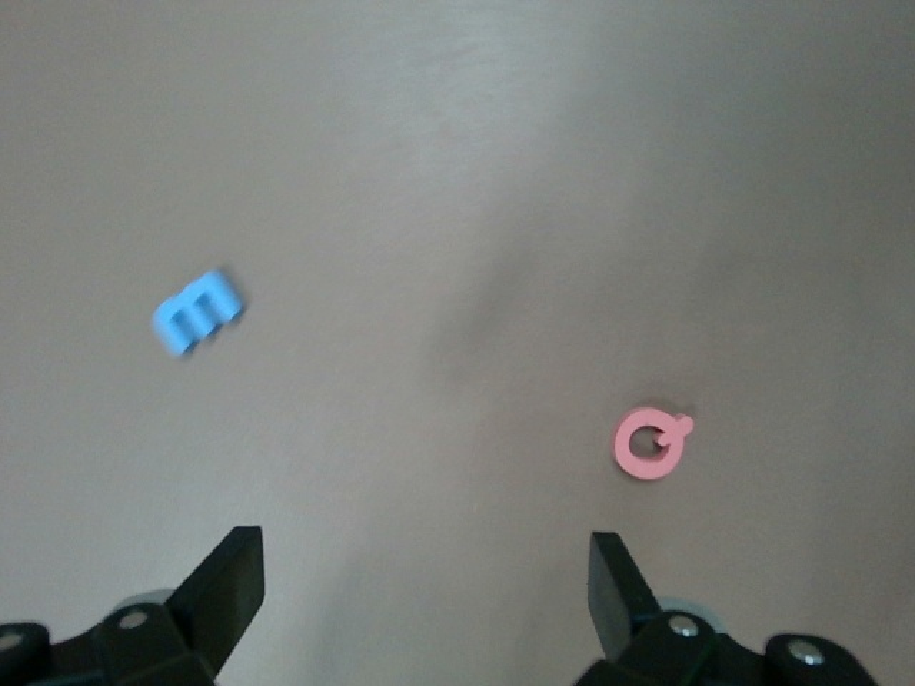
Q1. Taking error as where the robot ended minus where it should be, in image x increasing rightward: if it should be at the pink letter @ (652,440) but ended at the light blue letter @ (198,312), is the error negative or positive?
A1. negative

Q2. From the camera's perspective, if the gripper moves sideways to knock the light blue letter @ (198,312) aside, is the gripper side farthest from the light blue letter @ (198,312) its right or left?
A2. right

